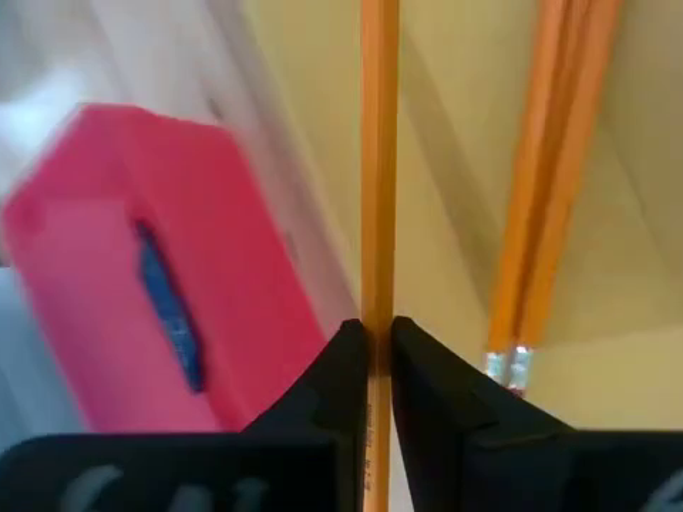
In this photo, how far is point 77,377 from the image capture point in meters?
0.239

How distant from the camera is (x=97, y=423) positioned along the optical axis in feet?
0.786

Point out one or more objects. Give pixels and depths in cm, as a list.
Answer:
- orange pencil (377,169): 9.8 cm

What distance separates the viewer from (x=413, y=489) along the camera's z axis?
0.273 ft

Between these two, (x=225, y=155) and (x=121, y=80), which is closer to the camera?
(x=225, y=155)

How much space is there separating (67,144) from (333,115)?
0.114 m

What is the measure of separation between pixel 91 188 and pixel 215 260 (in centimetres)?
11.0

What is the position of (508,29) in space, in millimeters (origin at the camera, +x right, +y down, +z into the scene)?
(56, -76, 156)

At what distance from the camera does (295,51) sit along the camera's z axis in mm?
200

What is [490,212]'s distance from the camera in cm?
17.4

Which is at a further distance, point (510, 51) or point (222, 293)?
point (222, 293)

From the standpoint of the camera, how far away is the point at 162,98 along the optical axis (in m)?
0.247

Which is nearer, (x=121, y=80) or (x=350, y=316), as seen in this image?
(x=350, y=316)

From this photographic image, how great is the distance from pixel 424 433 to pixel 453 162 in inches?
4.87

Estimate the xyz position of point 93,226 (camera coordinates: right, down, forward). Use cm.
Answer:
(-14.6, -1.7, 26.7)

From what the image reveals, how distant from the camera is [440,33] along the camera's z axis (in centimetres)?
16.7

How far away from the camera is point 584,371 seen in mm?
171

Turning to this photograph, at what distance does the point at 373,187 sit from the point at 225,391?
0.218m
